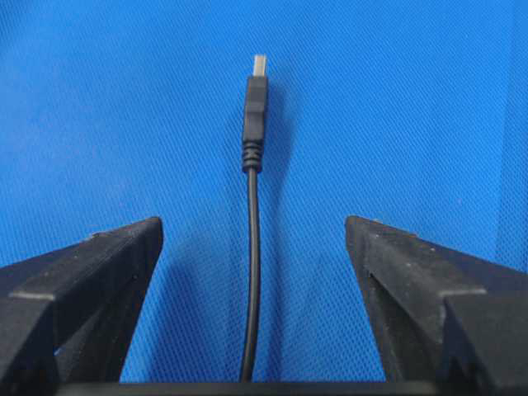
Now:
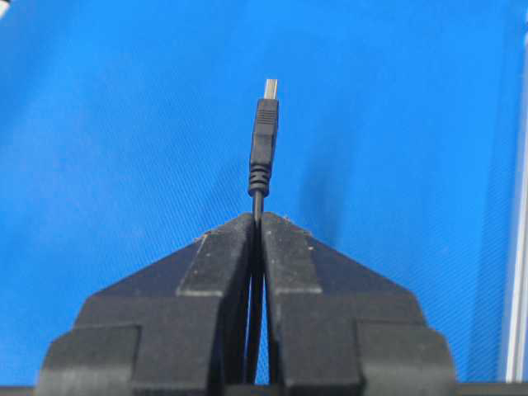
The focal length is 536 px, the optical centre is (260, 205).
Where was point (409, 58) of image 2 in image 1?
out of view
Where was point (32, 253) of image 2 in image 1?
[3, 209]
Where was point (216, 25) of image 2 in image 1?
out of view
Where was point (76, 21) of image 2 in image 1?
out of view
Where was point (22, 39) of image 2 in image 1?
out of view
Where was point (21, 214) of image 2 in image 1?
out of view
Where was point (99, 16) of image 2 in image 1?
out of view
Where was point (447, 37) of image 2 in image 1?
out of view
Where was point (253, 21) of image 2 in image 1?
out of view
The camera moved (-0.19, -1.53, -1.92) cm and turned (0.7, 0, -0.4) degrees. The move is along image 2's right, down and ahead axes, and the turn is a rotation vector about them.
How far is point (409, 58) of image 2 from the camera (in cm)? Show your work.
Match in image 1: out of view, so can't triangulate
Estimated depth ≈ 23.6 cm
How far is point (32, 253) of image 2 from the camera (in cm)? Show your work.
Match in image 1: (3, 209)
Lens distortion: small
Corrected for the turn = (3, 209) rotated by (-0.7, 0, 0.4) degrees = (3, 214)
Parallax in y = 214 - 253 = -39 px
Pixels from centre = 214 - 205 = 9 px
Depth = (focal length · move down - pixels from centre · move ahead) / parallax = (536 · (-1.53) - 9 · (-1.92)) / (-39) = (-820.08 - (-17.28)) / (-39) = -802.8 / (-39) = 20.6 cm
